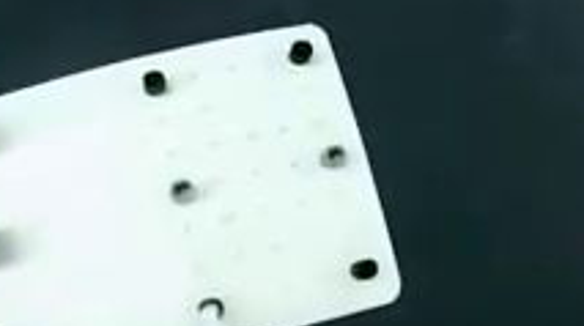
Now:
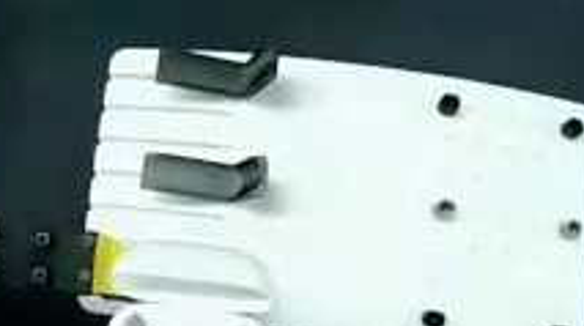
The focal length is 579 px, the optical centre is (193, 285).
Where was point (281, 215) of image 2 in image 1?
[20, 262]
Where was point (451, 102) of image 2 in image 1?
[155, 79]
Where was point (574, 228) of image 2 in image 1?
[337, 154]
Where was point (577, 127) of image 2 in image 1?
[306, 49]
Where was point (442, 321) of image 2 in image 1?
[221, 306]
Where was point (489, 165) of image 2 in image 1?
[220, 125]
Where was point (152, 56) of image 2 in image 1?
out of view
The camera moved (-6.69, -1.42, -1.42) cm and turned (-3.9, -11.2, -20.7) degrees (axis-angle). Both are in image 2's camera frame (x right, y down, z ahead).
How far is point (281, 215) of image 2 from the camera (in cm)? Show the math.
In image 1: (20, 262)
Lens distortion: small
Corrected for the turn = (20, 262) rotated by (3.9, 11.2, 20.7) degrees = (160, 186)
Parallax in x = 160 - 281 = -121 px
Pixels from centre = 160 - 193 = -33 px
Depth = (focal length × move right - pixels from centre × move ahead) / parallax = (579 × (-6.69) - (-33) × (-1.42)) / (-121) = (-3873.51 - 46.86) / (-121) = -3920.37 / (-121) = 32.4 cm
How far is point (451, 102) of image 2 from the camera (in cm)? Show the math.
In image 1: (155, 79)
Lens distortion: too large to triangulate
Depth by eye ≈ 29.2 cm
